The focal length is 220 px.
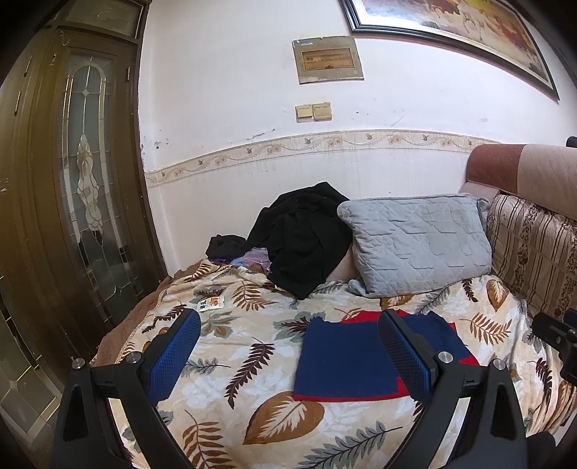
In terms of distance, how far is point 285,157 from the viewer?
1020mm

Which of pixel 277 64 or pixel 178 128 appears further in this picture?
pixel 178 128

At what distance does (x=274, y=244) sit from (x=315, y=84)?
2.645ft

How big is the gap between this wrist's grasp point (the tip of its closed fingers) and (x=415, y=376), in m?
0.08

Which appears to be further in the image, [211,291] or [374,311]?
[211,291]

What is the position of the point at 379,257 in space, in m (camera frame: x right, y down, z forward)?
(0.289, 0.030, 0.656)

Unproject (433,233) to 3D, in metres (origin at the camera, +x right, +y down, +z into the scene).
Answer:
(0.508, -0.052, 0.648)

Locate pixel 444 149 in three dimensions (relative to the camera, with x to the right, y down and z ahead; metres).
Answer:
(0.798, -0.499, 0.831)

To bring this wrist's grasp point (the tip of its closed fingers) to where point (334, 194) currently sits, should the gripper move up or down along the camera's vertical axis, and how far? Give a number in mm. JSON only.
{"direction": "up", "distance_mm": 264}

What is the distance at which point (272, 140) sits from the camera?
100.1 cm

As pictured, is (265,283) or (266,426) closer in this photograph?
(266,426)

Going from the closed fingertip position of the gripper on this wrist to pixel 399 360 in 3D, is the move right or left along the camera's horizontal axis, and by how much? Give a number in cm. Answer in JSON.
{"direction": "right", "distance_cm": 5.0}

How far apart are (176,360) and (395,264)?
67.7cm

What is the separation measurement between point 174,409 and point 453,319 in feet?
2.43

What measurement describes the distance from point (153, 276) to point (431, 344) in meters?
1.44

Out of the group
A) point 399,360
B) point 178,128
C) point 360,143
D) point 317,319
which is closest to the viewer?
point 399,360

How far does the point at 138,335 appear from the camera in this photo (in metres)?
0.55

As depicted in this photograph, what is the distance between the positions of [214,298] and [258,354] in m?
0.31

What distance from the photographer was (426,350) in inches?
2.78

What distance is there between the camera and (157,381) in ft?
0.20

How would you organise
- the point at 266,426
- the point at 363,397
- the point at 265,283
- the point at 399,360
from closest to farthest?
1. the point at 399,360
2. the point at 266,426
3. the point at 363,397
4. the point at 265,283

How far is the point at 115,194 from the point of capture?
90.9 cm

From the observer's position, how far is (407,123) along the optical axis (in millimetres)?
838

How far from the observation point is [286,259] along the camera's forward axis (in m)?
0.81

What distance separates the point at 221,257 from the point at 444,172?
1214 mm

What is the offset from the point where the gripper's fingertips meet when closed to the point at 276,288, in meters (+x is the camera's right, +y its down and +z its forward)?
(-0.040, 0.108, 0.652)

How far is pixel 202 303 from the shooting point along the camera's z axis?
0.73 metres
